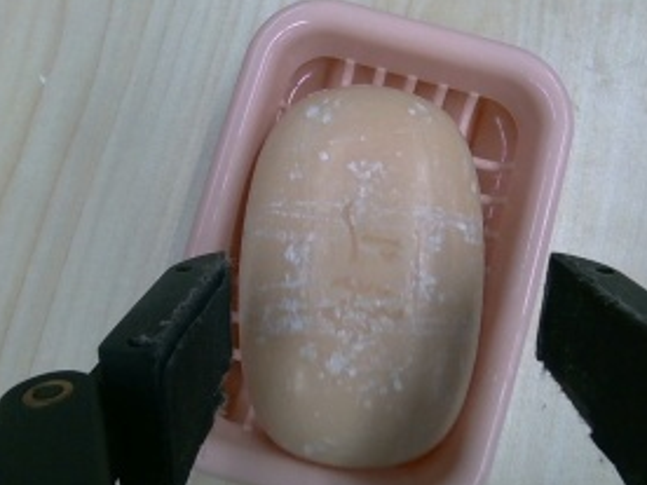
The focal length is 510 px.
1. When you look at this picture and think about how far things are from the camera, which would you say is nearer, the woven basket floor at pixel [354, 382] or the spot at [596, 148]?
no woven basket floor in view
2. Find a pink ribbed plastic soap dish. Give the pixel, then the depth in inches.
[530, 115], 5.1 inches
